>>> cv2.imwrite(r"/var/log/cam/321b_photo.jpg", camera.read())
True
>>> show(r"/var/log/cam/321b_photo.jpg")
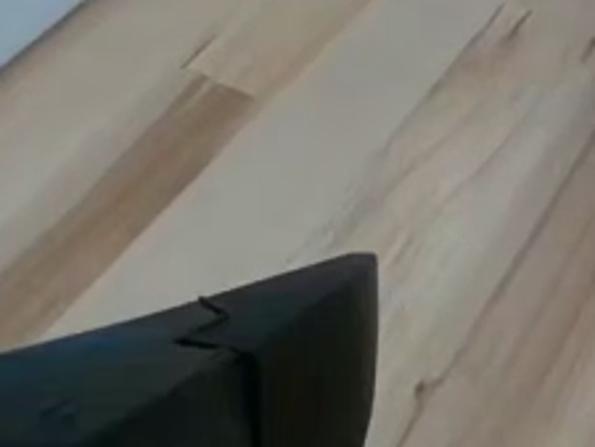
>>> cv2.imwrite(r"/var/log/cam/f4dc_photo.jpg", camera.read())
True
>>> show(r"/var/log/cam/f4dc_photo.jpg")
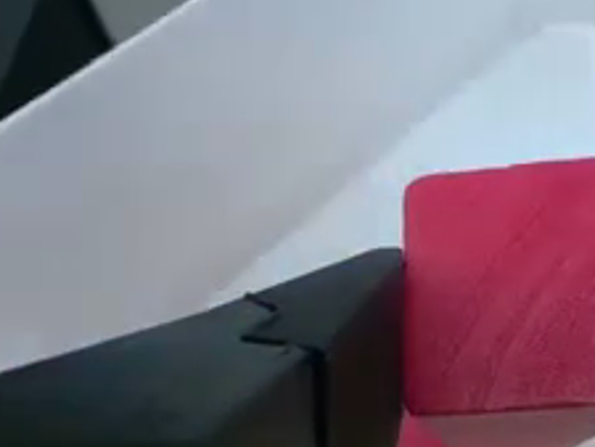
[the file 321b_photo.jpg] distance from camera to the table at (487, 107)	263 millimeters
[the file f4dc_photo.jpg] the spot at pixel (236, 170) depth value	185 millimeters
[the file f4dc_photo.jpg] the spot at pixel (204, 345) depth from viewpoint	66 millimeters
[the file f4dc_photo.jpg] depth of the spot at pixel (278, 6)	163 millimeters
